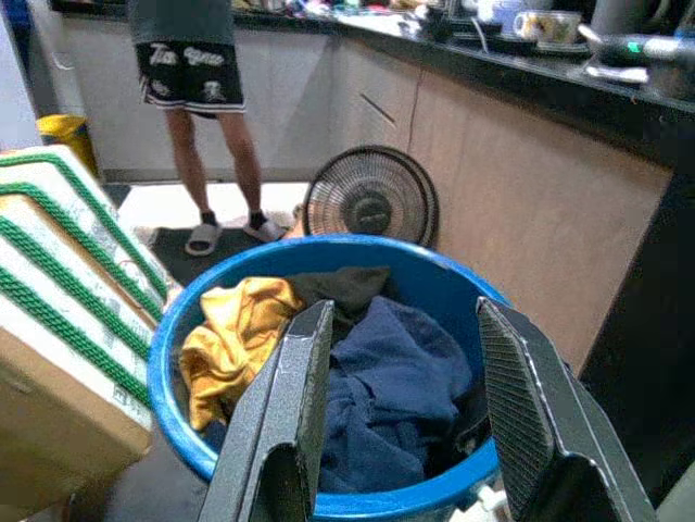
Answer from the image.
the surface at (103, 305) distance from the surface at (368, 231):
742 mm
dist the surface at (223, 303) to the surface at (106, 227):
128 mm
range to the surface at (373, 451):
293 mm
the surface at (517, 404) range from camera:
80 mm
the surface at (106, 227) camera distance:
397 mm
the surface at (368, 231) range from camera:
1028 mm
